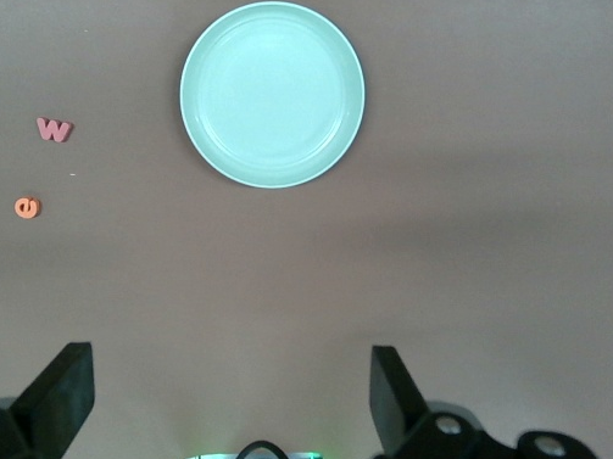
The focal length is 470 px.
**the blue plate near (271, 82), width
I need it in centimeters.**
19.6

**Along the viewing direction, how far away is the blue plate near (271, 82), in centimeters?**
52.1

